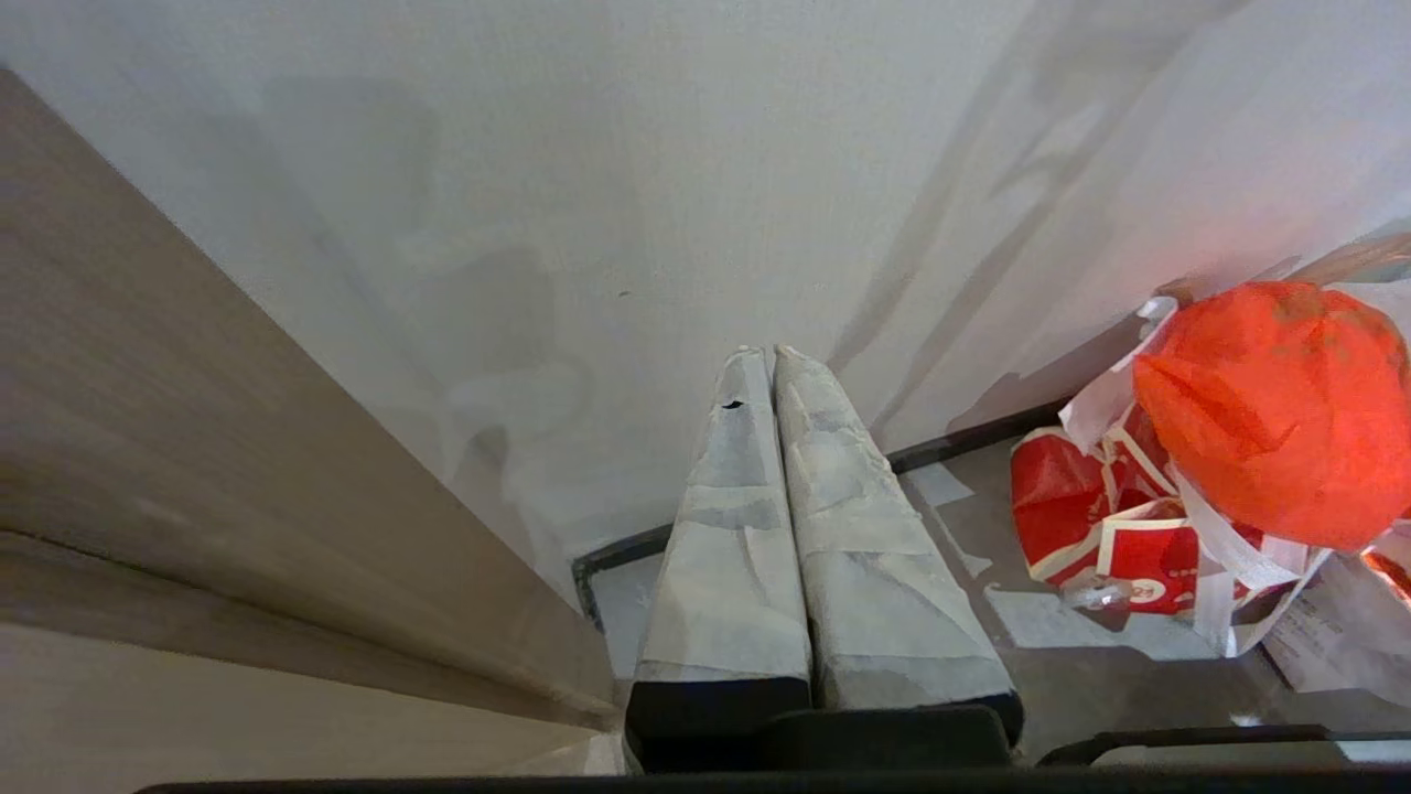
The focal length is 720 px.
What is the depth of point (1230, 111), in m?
0.386
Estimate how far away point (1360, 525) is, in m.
0.478
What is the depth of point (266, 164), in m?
0.234
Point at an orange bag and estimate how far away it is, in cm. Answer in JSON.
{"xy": [1271, 382], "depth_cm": 46.8}
